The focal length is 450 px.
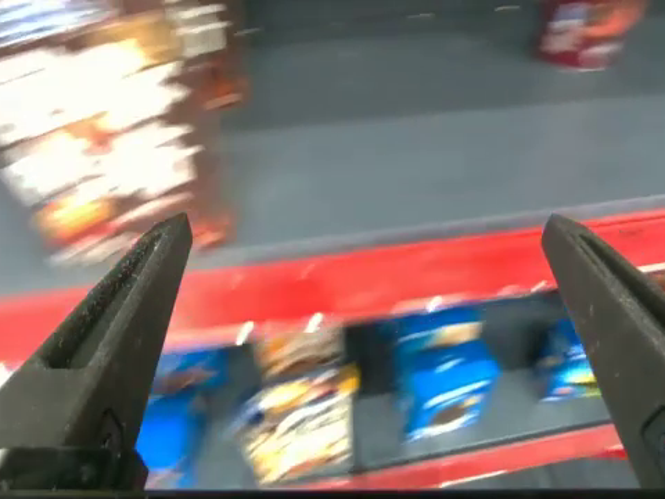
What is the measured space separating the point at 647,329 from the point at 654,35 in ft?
1.657

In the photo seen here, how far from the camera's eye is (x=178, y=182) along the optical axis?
21.8 centimetres

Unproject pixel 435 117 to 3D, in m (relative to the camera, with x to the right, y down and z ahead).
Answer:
(0.079, -0.101, 0.347)

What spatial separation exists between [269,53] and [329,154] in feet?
0.543

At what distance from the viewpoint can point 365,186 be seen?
0.954ft

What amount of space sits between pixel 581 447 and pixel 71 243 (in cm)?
65.1

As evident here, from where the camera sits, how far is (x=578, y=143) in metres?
0.328

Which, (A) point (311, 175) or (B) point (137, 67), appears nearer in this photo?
(B) point (137, 67)

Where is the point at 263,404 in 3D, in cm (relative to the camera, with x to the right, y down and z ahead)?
(-6.8, 15.4, 44.9)

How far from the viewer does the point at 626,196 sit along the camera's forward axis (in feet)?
0.954

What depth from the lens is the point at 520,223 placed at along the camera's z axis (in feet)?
0.897

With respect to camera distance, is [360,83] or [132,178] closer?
[132,178]

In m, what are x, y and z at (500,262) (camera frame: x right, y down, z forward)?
(0.101, 0.008, 0.272)

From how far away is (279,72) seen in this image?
1.294ft

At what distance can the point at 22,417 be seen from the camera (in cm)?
6.6

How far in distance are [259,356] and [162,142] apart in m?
0.471

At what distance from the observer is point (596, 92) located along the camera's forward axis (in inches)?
14.94

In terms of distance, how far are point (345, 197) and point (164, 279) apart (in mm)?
189

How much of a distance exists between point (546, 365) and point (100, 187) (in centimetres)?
58.8

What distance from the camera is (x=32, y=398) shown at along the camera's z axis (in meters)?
0.069

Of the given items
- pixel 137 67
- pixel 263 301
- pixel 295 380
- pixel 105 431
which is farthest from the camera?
pixel 295 380

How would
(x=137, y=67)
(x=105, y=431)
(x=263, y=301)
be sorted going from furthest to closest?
(x=263, y=301) → (x=137, y=67) → (x=105, y=431)

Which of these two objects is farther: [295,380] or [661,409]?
[295,380]
